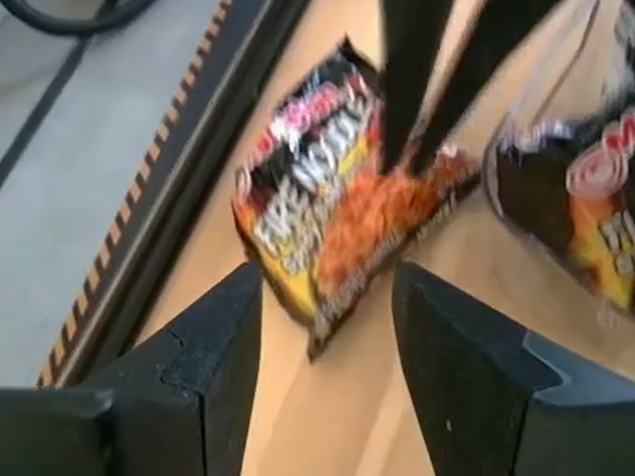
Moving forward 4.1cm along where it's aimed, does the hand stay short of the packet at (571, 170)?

yep

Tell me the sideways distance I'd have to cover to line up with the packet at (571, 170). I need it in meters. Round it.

0.10m right

